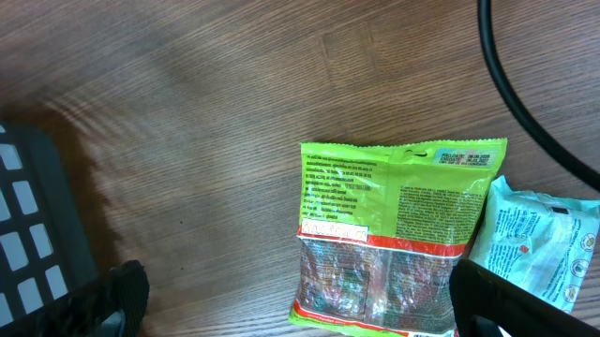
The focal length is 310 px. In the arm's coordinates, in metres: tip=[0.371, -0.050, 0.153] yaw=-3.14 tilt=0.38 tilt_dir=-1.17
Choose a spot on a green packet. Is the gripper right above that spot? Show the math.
Green packet: at (395, 197)
Going straight down, the gripper lands at: (327, 196)
Offset right in the picture ~ 0.048 m
Offset up in the picture ~ 0.002 m
Picture right, in the arm's axes = (cos(yaw), sin(yaw)) = (cos(-3.14), sin(-3.14)) = (-1.000, -0.002)
Picture up, in the arm's axes = (-sin(yaw), cos(yaw)) = (0.002, -1.000)
Move = offset right * picture right + offset up * picture up = 0.048 * (-1.000, -0.002) + 0.002 * (0.002, -1.000) = (-0.048, -0.002) m
New position = tip + move = (0.371, -0.050) + (-0.048, -0.002) = (0.323, -0.052) m
Distance to move = sqrt((-0.048)**2 + (-0.002)**2) = 0.048 m
Lined up (within 0.02 m)? 0.048 >= 0.02, so no
